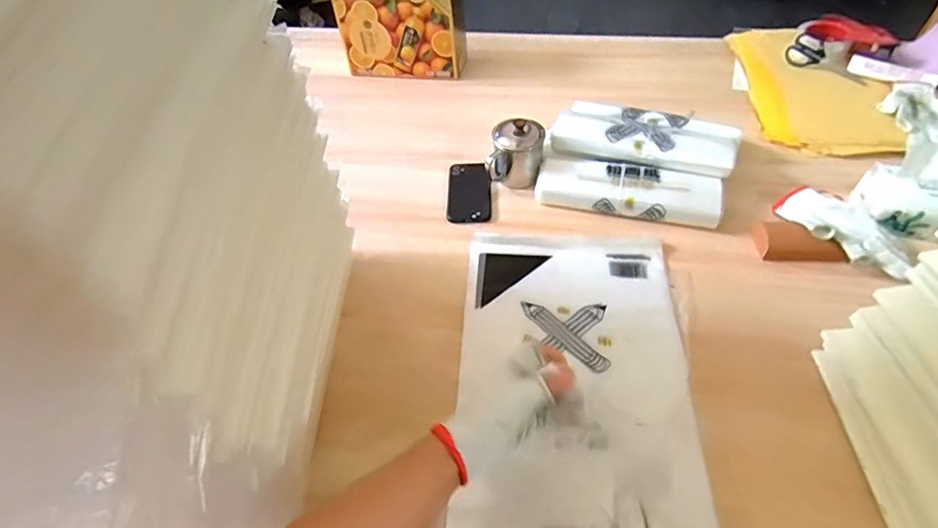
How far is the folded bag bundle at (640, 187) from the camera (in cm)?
82.0
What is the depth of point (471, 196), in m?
0.87
